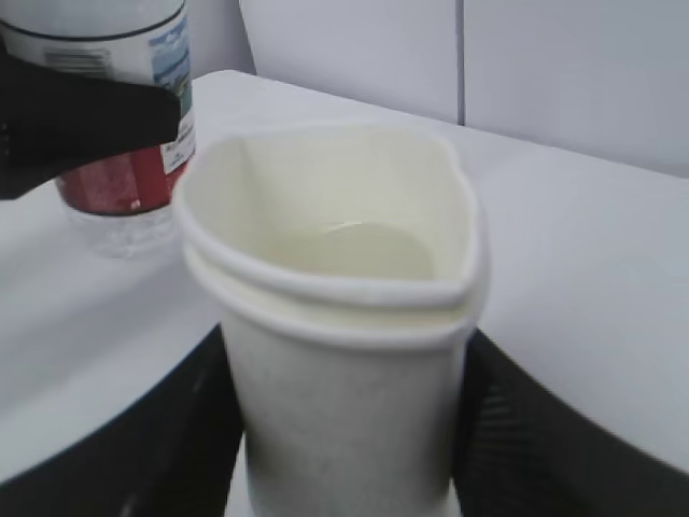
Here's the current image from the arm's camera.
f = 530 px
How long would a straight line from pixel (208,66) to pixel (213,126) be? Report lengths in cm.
~23.5 cm
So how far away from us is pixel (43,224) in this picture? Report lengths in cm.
~45.9 cm
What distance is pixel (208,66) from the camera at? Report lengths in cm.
~77.4 cm
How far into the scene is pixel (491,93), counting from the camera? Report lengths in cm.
~43.2 cm
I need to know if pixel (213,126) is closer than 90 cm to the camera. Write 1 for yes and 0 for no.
1
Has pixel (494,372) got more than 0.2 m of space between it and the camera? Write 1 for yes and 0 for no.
0
